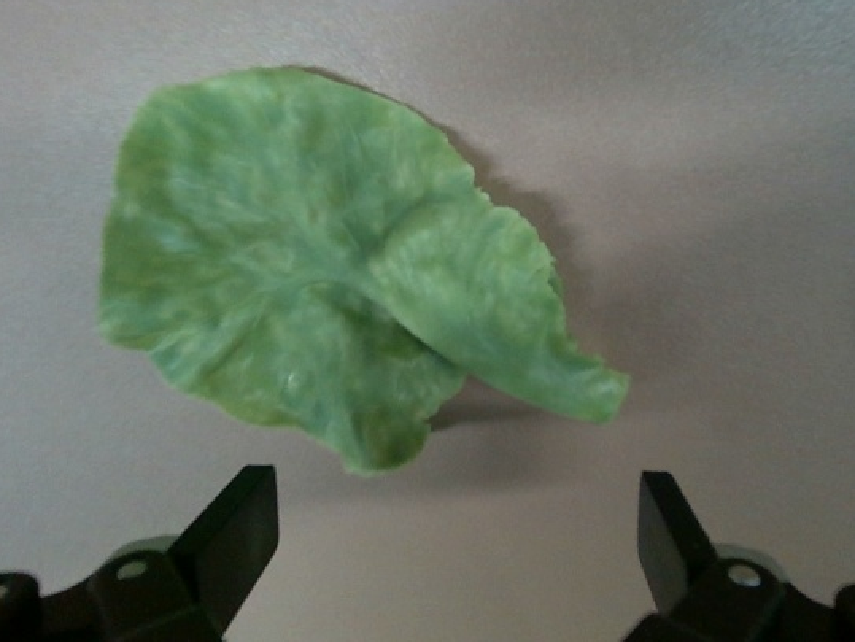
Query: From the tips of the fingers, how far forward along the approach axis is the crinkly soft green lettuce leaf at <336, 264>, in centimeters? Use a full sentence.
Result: Along the tool axis, the crinkly soft green lettuce leaf at <336, 264> sits beyond the tool tip by 0.9 centimeters.
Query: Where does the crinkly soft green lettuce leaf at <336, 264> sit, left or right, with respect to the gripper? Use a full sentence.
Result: Relative to the end effector, the crinkly soft green lettuce leaf at <336, 264> falls on the left.
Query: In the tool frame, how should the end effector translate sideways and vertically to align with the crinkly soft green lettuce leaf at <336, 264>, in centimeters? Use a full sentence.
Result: To center the crinkly soft green lettuce leaf at <336, 264> on the tool axis, the gripper moves 3.4 centimeters to the left and 6.2 centimeters up.
